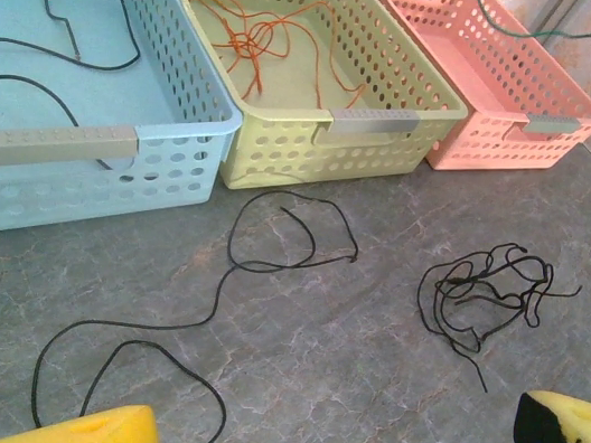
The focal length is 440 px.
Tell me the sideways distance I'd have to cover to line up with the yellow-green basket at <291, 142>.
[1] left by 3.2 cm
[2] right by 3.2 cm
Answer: [1] left by 3.2 cm
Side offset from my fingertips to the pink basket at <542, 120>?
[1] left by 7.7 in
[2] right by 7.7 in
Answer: [2] right by 7.7 in
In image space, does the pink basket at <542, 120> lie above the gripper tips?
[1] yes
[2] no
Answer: [1] yes
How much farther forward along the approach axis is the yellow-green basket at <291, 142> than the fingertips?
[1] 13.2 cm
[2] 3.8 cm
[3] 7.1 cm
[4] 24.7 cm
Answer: [4] 24.7 cm
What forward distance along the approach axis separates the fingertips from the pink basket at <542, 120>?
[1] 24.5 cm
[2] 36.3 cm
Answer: [2] 36.3 cm
